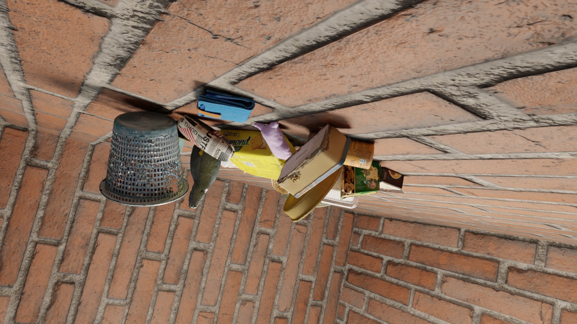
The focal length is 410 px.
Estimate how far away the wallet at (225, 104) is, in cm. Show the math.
Edges: (197, 99), (253, 108)
Physical size ≈ 11.2 cm
Size in the image = √((253 - 197)² + (108 - 99)²) = 57 px
Depth = focal length × physical size / size in the image = 410 × 11.2 / 57 = 80.6 cm
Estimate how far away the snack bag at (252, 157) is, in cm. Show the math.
Edges: (219, 132), (284, 162)
Physical size ≈ 19.3 cm
Size in the image = √((284 - 219)² + (162 - 132)²) = 72 px
Depth = focal length × physical size / size in the image = 410 × 19.3 / 72 = 109.9 cm
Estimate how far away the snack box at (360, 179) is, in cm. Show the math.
Edges: (341, 179), (379, 179)
Physical size ≈ 10.7 cm
Size in the image = 379 - 341 = 38 px
Depth = focal length × physical size / size in the image = 410 × 10.7 / 38 = 115.4 cm
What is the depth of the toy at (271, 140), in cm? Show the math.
Edges: (259, 122), (285, 161)
Physical size ≈ 10.6 cm
Size in the image = √((285 - 259)² + (161 - 122)²) = 47 px
Depth = focal length × physical size / size in the image = 410 × 10.6 / 47 = 92.5 cm
